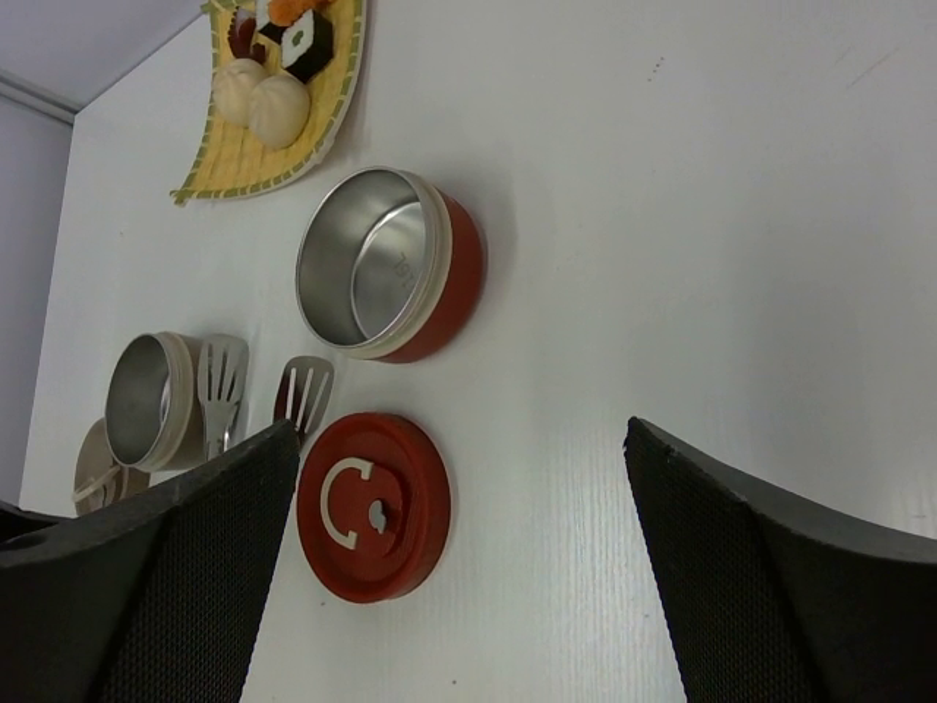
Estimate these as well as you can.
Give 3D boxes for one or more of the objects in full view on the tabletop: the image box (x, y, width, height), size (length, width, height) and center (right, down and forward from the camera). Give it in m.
1. red metal food container: [296, 168, 189, 195]; [0.114, 0.111, 0.057]; [-0.049, -0.051, 0.356] m

